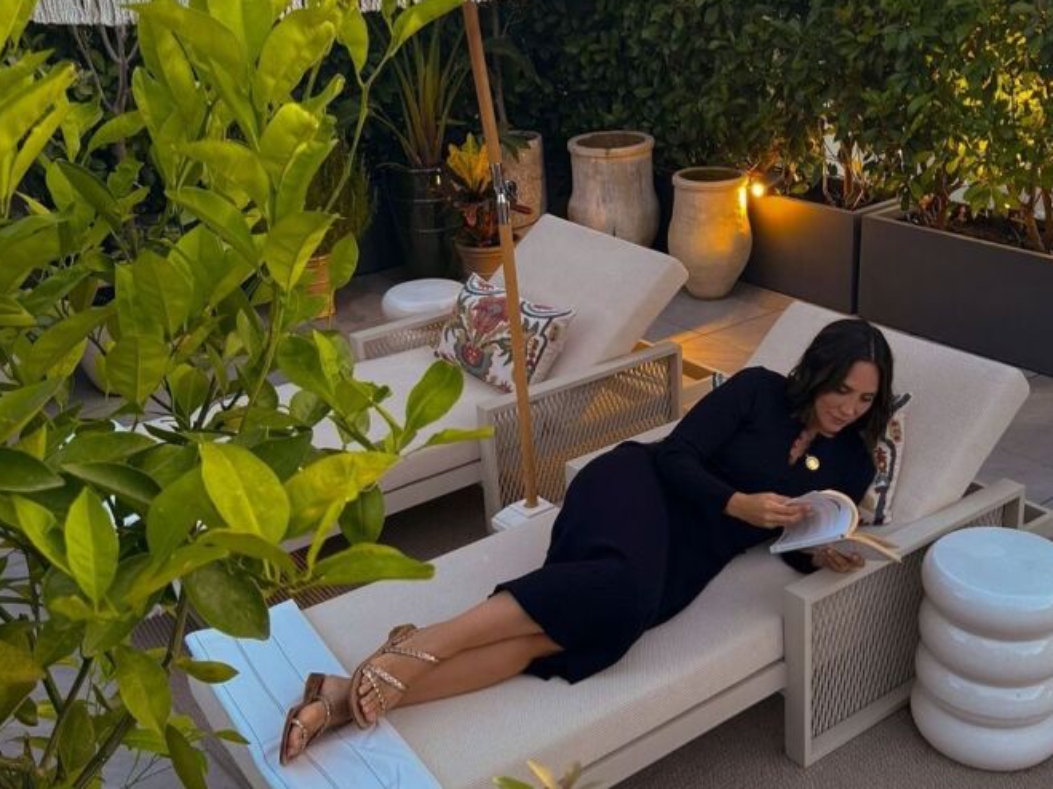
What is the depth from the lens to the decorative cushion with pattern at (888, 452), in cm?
325.2
